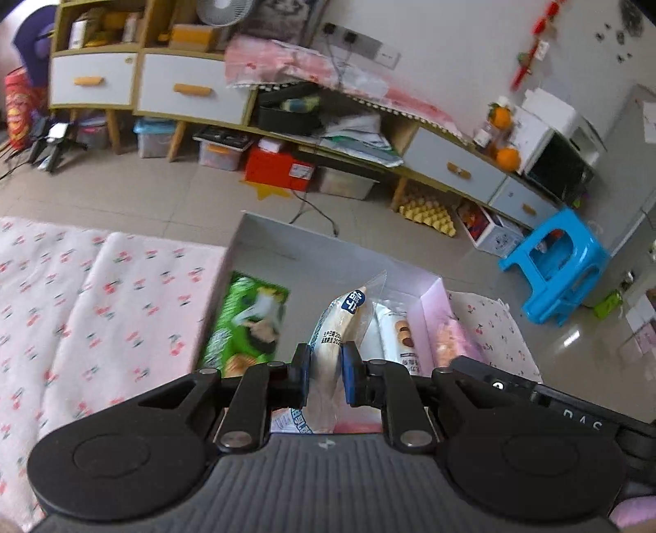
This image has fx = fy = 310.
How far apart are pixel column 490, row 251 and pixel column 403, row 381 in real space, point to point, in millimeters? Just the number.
1447
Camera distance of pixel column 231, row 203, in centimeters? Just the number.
88.6
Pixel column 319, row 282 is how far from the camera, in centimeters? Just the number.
33.6
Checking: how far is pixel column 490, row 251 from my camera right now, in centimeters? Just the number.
130.4
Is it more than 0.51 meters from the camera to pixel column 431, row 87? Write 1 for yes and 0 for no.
1
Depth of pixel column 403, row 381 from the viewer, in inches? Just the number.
3.4
